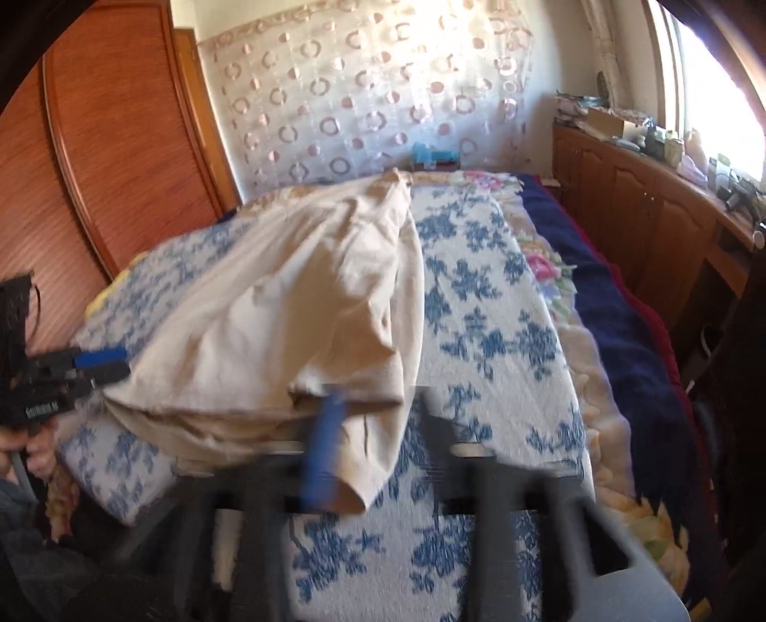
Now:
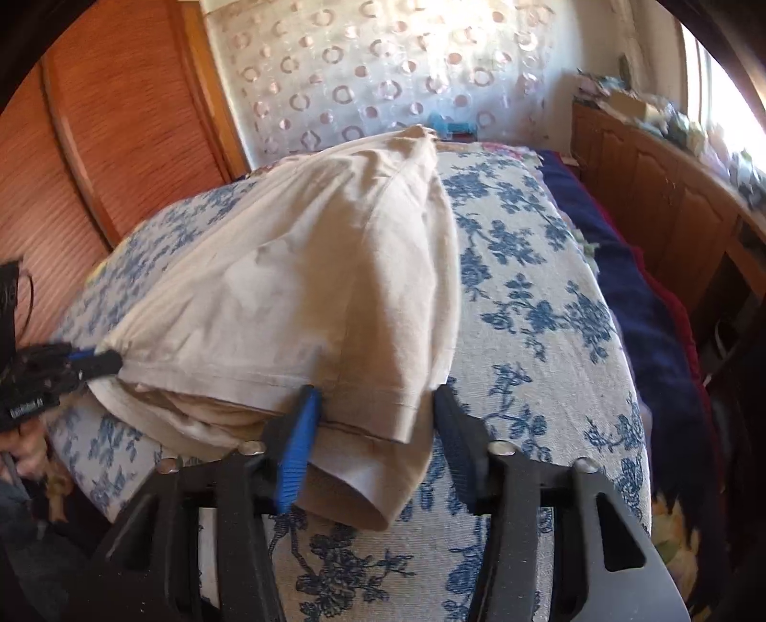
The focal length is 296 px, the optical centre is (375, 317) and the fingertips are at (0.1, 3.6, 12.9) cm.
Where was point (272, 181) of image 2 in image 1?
[265, 225]
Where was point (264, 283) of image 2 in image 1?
[262, 322]
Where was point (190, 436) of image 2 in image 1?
[204, 448]
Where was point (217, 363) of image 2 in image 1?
[227, 388]
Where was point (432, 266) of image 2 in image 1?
[400, 304]
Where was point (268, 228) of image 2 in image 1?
[263, 270]
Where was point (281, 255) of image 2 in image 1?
[275, 294]
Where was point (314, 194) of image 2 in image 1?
[302, 239]
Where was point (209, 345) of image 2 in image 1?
[219, 374]
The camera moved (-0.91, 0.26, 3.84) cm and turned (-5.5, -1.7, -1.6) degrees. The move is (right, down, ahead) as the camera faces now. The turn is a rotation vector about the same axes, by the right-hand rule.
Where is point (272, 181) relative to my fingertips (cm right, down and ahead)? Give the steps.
In image 1: (265, 225)
Lens distortion: too large to triangulate
Depth ≈ 27.2 cm
Right of the camera ≈ -10.7 cm
Down from the camera ≈ -14.2 cm
Offset = (right, down, depth) - fingertips = (-10.7, -14.2, 27.2) - (0.1, 3.6, 12.9) = (-10.8, -17.8, 14.3) cm
Would closing now pinch that exact spot? no
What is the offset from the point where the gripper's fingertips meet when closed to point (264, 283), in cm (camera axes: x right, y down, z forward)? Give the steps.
In image 1: (262, 322)
Lens distortion: small
With the camera's turn undone = (262, 322) rotated by (5.5, 1.7, 1.6) degrees = (272, 291)
Shift in x = 272 - 264 = 8 px, too small to triangulate
Depth ≈ 17.2 cm
Right of the camera ≈ -6.8 cm
Down from the camera ≈ -2.1 cm
Offset = (right, down, depth) - fingertips = (-6.8, -2.1, 17.2) - (0.1, 3.6, 12.9) = (-6.9, -5.7, 4.3) cm
Would closing now pinch that exact spot? no
